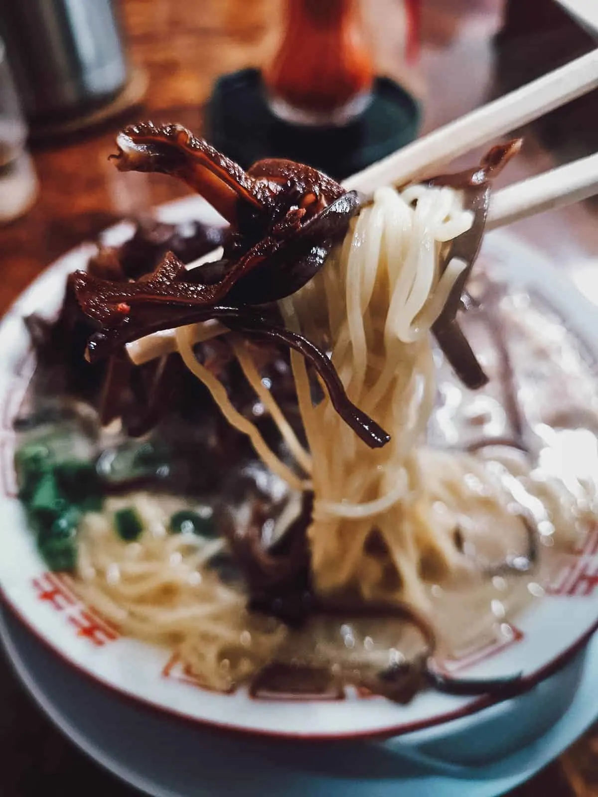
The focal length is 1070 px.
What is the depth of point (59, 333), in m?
0.33
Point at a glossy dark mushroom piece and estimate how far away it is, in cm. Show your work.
Pixel: (468, 253)
Edge pixels: (461, 380), (492, 148)
Size in pixels = √((492 - 461)² + (380 - 148)²) = 234 px
Physical size ≈ 5.3 cm
Distance from the camera = focal length · physical size / size in pixels = 1070 · 5.3 / 234 = 24.2 cm
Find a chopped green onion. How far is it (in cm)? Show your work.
Pixel: (46, 501)
Edge pixels: (44, 525), (50, 471)
Size in pixels = √((50 - 44)² + (525 - 471)²) = 54 px
Physical size ≈ 1.5 cm
Distance from the camera = focal length · physical size / size in pixels = 1070 · 1.5 / 54 = 29.7 cm
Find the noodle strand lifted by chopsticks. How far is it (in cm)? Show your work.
Pixel: (232, 410)
Edge pixels: (176, 330), (297, 489)
Size in pixels = √((297 - 176)² + (489 - 330)²) = 200 px
Physical size ≈ 5.0 cm
Distance from the camera = focal length · physical size / size in pixels = 1070 · 5.0 / 200 = 26.8 cm
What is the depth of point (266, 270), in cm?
23.0
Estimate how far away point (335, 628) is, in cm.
27.8
